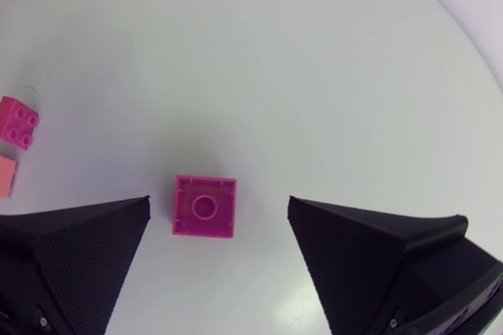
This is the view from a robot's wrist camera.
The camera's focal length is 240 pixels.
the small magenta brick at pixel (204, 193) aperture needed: 3.1 cm
